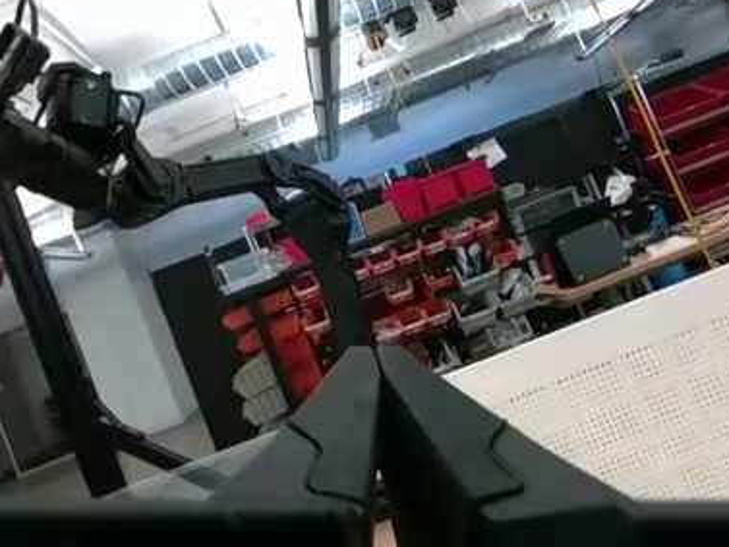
Roughly how far is point (405, 341) from point (695, 0) in the actual scene? In meters, please. 4.36
What's the difference between how far point (368, 134) is and how far point (405, 341) is from the camera? In meters, please. 2.57
Who's closer to the camera, point (631, 33) or point (381, 205)? point (381, 205)
Judge whether point (695, 0) lies more than 2 meters away from the camera. Yes or no? Yes.
